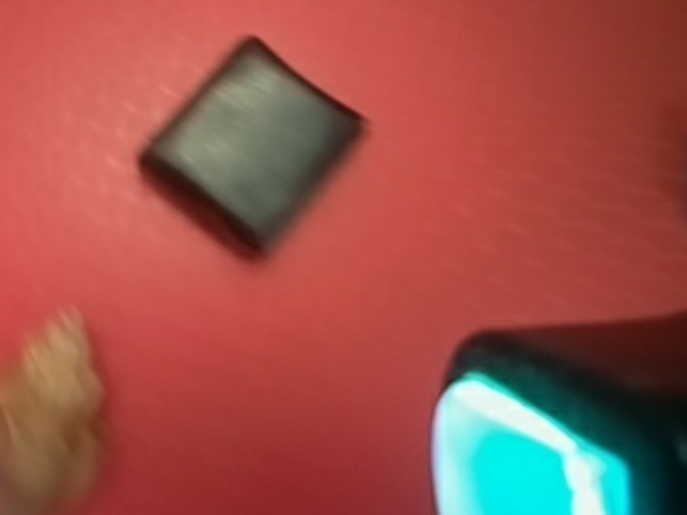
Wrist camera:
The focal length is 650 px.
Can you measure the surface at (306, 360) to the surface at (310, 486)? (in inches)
Looks like 1.4 in.
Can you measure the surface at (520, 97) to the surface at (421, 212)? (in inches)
Looks like 1.9 in.
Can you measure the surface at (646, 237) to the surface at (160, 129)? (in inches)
Looks like 6.0 in.
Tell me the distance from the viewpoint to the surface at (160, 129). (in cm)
Somewhere near 16.3 cm.
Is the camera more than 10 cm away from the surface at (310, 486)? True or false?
True.
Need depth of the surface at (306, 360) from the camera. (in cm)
About 18.9 cm from the camera.
